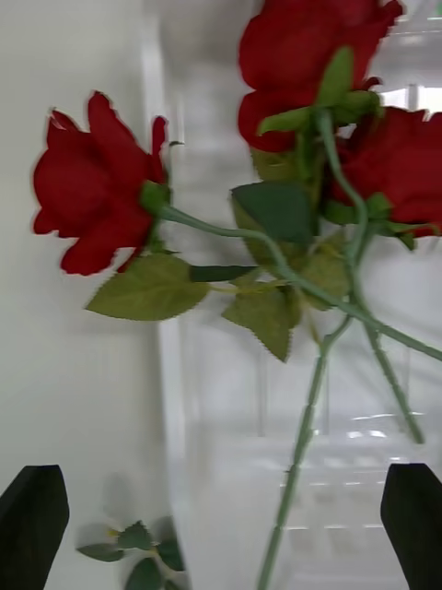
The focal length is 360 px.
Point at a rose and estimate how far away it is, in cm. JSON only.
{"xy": [96, 189], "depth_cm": 16.7}
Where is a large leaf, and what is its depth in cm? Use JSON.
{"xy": [156, 288], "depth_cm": 22.5}
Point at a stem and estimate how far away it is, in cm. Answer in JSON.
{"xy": [304, 433], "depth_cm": 27.7}
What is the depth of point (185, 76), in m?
0.25
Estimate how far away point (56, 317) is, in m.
0.28
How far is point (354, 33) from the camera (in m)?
0.18
